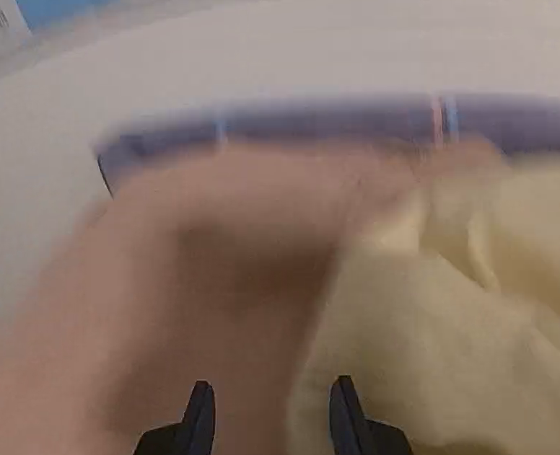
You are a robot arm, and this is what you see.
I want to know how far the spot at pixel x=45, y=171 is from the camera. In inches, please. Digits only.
18.9
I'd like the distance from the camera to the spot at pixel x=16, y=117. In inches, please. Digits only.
17.0
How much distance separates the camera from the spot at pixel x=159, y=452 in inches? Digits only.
3.3
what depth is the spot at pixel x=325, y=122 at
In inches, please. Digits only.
12.5
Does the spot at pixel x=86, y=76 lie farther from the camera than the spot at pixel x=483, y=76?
Yep
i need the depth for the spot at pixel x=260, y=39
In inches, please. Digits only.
13.0
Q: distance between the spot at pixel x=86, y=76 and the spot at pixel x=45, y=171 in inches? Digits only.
6.2
